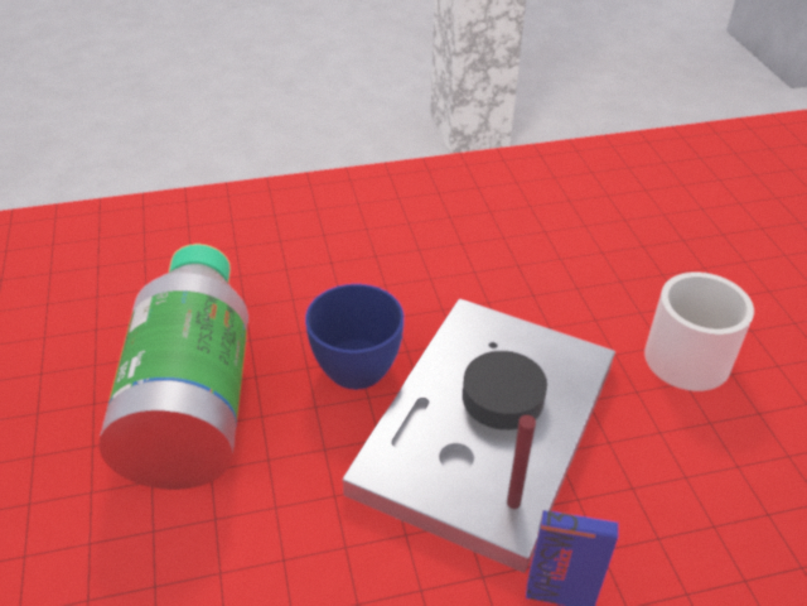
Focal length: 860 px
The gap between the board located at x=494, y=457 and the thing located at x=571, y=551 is 0.5 centimetres.
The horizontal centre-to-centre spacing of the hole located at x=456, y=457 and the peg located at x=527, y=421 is 3.2 centimetres.
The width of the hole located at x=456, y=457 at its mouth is 1.6 centimetres.
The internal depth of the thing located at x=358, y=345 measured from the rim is 3.1 centimetres.
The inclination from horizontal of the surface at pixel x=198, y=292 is 18°.
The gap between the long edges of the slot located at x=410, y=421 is 0.7 centimetres.
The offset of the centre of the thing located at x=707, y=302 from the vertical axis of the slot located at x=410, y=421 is 15.0 centimetres.
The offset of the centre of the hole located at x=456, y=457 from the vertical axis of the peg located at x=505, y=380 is 4.1 centimetres.
